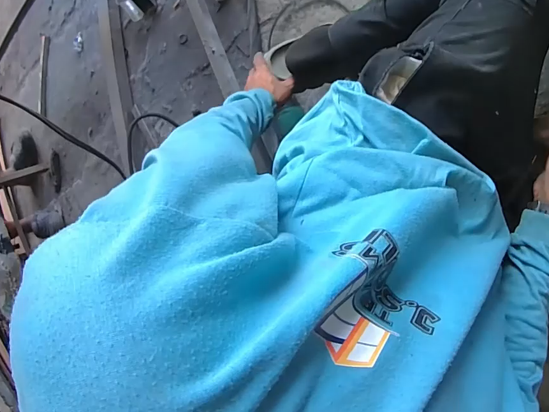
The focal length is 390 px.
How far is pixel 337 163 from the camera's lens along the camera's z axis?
349 mm

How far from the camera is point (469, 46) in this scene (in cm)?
36.4

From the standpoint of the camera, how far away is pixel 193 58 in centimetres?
97.4

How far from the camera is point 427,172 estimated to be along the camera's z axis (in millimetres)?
345

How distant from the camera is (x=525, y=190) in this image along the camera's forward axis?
433 mm

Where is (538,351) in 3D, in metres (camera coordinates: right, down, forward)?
(0.291, 0.185, 0.361)

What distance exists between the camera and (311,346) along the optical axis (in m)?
0.158

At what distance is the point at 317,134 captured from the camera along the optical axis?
1.344 ft

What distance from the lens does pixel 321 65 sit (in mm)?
598

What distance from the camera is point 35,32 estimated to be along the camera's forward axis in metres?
1.381
